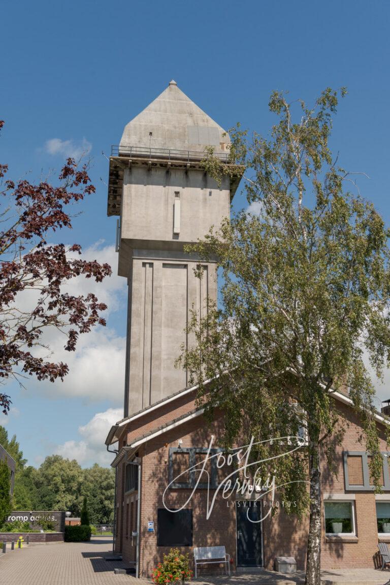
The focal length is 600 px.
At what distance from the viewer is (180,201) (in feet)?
136

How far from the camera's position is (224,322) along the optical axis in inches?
822

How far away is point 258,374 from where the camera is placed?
1997cm

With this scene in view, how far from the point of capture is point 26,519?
52.6 m

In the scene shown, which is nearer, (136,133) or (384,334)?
(384,334)

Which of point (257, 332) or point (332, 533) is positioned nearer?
point (257, 332)

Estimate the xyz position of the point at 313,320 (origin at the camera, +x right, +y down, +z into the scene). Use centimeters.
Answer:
(369, 88, 1878)

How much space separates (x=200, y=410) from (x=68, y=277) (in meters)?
15.3

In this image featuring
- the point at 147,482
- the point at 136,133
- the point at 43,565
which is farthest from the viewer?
the point at 136,133

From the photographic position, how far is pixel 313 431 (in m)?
18.8

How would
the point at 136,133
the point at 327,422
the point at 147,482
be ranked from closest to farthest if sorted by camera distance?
the point at 327,422 < the point at 147,482 < the point at 136,133

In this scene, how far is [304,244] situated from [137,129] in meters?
25.7

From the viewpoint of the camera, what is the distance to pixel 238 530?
77.0 feet

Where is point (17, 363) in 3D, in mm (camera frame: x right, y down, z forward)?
(-2622, 1040, 8898)

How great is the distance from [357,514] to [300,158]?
14104 millimetres

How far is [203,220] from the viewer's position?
1630 inches

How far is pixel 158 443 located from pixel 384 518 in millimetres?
9609

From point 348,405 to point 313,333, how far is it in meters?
7.50

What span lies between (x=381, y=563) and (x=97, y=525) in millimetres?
62455

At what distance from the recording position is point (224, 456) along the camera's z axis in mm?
23672

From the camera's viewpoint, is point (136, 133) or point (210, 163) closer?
point (210, 163)

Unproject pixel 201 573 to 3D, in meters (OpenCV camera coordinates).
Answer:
(0.24, 10.45, 22.48)

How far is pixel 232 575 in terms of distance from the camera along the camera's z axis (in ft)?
73.7
